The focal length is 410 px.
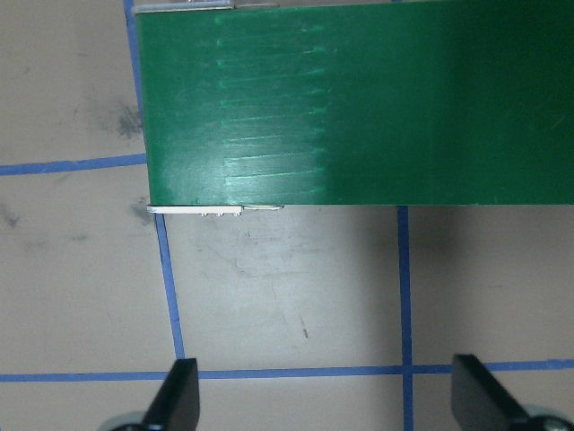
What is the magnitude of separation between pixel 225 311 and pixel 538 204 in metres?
0.304

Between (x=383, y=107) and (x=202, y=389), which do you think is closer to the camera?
(x=383, y=107)

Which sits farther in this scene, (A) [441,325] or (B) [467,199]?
(A) [441,325]

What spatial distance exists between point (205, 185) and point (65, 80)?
7.70 inches

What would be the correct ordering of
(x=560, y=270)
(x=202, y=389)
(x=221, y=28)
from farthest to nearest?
(x=202, y=389)
(x=560, y=270)
(x=221, y=28)

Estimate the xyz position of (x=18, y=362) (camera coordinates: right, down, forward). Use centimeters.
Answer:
(-31.0, 16.8, 46.9)

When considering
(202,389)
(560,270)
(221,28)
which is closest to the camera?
(221,28)

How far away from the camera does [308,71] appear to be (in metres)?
0.317

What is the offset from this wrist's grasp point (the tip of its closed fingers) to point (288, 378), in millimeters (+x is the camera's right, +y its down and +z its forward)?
(-15, 117, 283)

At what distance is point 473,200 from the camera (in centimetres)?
32.1

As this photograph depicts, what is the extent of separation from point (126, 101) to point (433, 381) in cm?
41.8

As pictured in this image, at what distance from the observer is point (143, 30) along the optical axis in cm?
31.9

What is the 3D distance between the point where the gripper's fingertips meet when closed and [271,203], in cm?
18.8

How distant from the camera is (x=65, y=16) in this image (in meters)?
0.391

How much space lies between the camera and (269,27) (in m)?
0.313

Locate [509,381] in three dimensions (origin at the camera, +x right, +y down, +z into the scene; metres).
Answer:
(0.224, 0.170, 0.423)

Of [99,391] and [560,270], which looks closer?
[560,270]

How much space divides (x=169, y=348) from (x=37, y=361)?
0.516ft

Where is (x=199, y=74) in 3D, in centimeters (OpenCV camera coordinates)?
(-7.1, -11.0, 32.3)

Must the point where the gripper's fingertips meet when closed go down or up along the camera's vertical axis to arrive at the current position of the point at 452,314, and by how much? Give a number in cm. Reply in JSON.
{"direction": "down", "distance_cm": 4.1}

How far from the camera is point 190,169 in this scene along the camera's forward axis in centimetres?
33.6

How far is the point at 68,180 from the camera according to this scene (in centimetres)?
42.2

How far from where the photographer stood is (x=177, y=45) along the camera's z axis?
320 millimetres

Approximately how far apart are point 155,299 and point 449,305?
302mm

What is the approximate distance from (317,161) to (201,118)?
0.098 meters

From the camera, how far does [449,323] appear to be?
1.365 feet

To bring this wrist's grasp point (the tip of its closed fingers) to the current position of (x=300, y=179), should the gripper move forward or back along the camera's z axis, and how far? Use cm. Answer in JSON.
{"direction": "forward", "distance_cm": 16.8}
